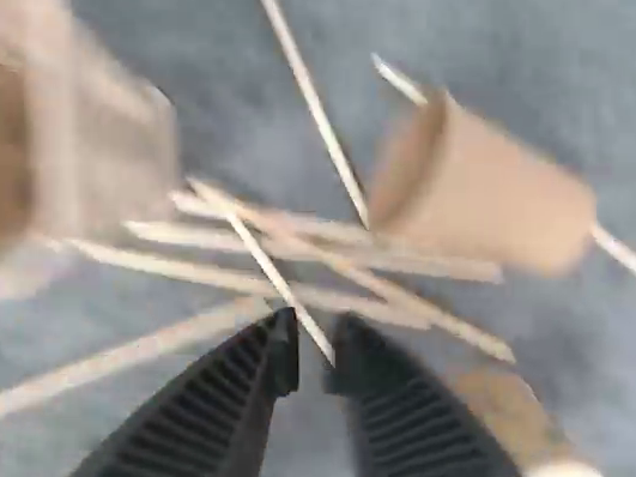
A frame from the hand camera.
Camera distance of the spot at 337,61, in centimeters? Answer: 27.6
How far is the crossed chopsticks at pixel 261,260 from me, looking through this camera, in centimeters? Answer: 28.3
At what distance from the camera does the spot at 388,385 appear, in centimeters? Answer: 10.5
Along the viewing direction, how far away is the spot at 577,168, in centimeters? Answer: 29.3
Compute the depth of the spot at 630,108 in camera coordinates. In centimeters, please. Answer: 29.3
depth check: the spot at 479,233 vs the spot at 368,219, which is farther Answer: spot at 368,219
